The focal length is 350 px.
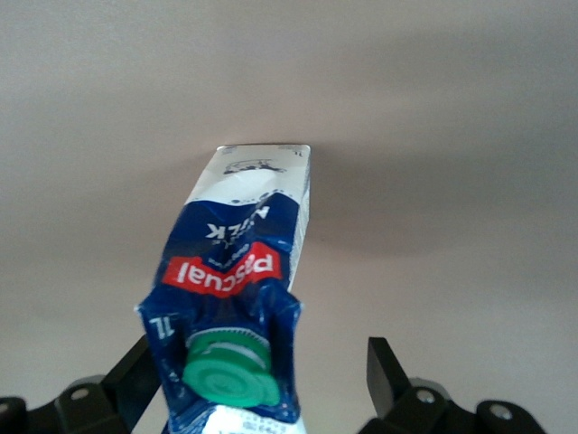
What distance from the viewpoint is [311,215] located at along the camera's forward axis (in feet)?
1.015

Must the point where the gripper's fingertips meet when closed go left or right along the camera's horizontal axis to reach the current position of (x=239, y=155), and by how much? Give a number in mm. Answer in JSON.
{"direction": "left", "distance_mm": 25}

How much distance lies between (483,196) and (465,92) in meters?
0.090

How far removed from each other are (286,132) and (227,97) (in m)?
0.052

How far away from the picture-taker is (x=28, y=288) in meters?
0.369

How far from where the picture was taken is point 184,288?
0.434 ft

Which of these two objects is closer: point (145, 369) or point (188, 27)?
point (145, 369)

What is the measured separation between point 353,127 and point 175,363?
0.209 metres

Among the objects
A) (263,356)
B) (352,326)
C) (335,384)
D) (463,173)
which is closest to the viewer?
(263,356)

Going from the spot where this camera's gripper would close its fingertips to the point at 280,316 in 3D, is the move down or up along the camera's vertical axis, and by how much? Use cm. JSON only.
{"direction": "up", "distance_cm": 2.5}

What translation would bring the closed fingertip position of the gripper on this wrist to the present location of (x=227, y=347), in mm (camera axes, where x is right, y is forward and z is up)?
(-11, -45, 16)

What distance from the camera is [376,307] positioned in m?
0.359

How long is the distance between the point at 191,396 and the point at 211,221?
7.8cm

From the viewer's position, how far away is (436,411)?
9.8cm

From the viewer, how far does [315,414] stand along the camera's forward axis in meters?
0.456

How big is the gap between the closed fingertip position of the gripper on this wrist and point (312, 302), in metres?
0.200

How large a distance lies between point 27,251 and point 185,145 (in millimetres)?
209

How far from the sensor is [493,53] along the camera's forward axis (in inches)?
9.44

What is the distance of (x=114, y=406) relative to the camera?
0.112 meters

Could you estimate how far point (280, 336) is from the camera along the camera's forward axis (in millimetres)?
125

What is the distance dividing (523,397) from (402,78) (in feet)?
1.345

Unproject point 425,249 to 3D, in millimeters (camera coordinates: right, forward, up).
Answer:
(124, 321, -28)

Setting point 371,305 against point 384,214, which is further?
point 371,305

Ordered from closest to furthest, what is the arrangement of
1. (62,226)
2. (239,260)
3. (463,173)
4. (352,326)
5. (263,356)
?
(263,356), (239,260), (463,173), (62,226), (352,326)

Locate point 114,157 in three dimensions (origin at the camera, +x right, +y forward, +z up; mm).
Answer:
(-148, 291, 51)

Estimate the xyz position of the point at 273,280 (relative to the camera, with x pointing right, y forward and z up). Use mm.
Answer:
(-7, 128, -23)
